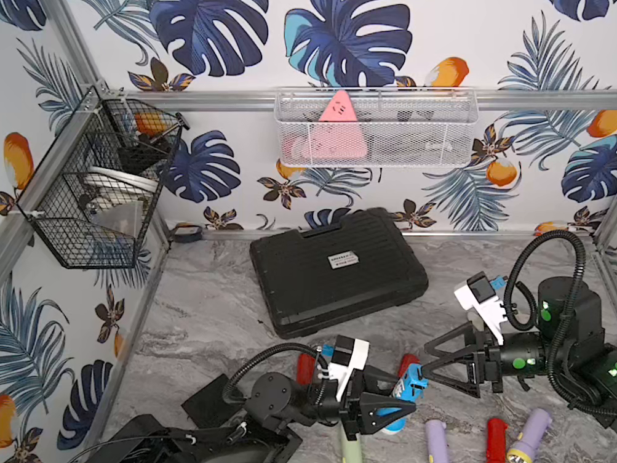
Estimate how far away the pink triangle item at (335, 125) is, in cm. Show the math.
Actual size ≈ 13.1 cm
Endpoints: (335, 91), (335, 159)
Size in pixels = 159 - 91 = 68 px
Focal length ≈ 460 px
Depth = focal length * actual size / size in pixels = 460 * 13.1 / 68 = 88.6 cm
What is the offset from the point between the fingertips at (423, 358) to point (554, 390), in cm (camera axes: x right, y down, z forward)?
14.4, 2.4, -9.4
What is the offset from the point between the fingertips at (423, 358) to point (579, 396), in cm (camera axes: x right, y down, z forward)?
16.4, 2.5, -11.5
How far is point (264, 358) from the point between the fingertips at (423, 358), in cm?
22.3
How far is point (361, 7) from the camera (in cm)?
82.8
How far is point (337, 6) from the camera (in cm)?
82.8
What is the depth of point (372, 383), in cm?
68.5
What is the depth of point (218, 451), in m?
0.535
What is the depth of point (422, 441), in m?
0.882
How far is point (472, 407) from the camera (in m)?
0.937
